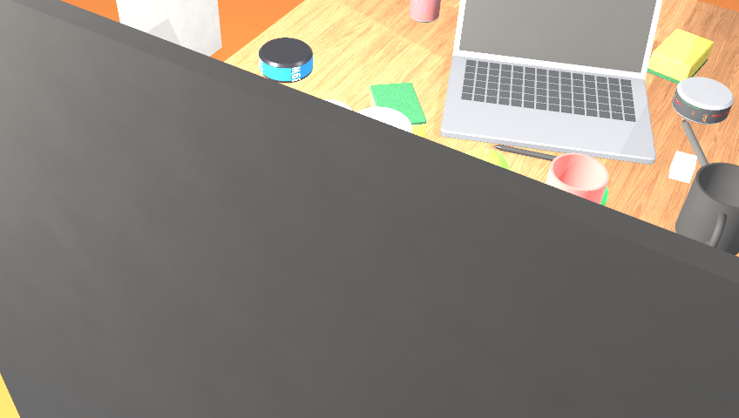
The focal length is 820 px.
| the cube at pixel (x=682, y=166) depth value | 113cm |
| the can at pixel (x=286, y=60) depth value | 127cm |
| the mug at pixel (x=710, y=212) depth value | 100cm |
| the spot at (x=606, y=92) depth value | 128cm |
